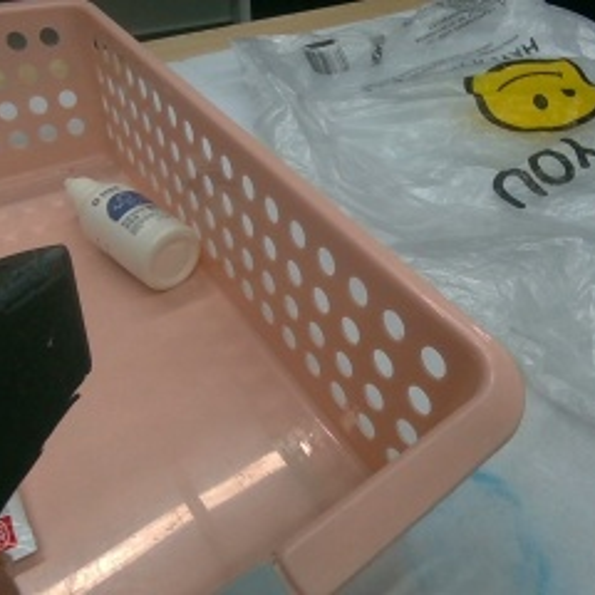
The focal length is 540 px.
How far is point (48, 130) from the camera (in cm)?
28.7
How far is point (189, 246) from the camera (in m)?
0.233
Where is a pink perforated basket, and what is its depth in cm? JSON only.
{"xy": [383, 360], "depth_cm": 15.2}
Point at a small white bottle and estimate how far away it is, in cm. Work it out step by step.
Pixel: (132, 231)
Edges: (109, 254), (147, 199)
Size in pixels = sqrt((147 - 109)**2 + (254 - 199)**2) = 67 px
Actual size ~ 2.9 cm
Distance = focal length * actual size / size in pixels = 540 * 2.9 / 67 = 23.4 cm
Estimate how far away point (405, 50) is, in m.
0.435
